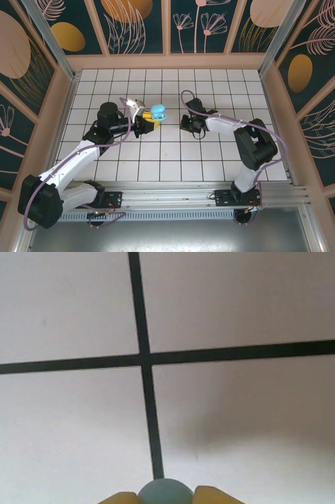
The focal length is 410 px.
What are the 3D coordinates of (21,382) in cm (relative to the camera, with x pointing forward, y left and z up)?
(14.6, 5.3, -0.2)

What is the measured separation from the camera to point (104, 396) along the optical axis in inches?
5.24

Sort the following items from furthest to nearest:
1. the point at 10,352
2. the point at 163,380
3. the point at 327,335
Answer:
the point at 10,352
the point at 163,380
the point at 327,335

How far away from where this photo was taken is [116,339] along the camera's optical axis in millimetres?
128

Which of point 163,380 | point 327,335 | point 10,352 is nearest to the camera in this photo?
point 327,335

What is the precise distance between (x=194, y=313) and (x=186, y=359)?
1.4 centimetres

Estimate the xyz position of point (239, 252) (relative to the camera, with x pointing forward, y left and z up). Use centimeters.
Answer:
(10.8, -1.9, 3.4)

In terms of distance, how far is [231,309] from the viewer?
0.11 metres

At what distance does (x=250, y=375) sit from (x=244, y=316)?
0.02m

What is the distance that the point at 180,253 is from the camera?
0.12 m

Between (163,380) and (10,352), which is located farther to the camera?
(10,352)

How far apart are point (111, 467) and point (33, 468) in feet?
0.12

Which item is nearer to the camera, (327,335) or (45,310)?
(327,335)

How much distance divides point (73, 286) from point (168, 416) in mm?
52

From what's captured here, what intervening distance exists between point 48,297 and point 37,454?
5.8cm

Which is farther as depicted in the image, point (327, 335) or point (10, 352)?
point (10, 352)

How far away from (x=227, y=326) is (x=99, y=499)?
0.07 m

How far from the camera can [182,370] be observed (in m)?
0.12

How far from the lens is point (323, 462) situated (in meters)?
0.11

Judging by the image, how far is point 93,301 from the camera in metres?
0.13

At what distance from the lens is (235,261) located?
0.11 metres

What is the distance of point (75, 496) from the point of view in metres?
0.14

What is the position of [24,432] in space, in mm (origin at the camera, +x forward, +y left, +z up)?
(150, 53, -20)
